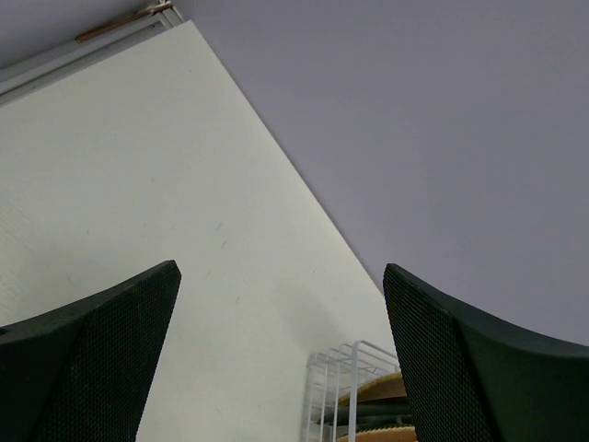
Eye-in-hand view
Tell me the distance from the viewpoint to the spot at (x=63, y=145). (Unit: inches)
16.1 inches

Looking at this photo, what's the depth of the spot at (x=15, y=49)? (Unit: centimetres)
39.3 centimetres

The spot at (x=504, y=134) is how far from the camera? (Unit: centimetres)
56.8 centimetres

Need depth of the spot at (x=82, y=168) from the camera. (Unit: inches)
16.5 inches

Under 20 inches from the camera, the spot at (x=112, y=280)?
yes

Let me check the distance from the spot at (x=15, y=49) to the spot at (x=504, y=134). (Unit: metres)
0.669 metres

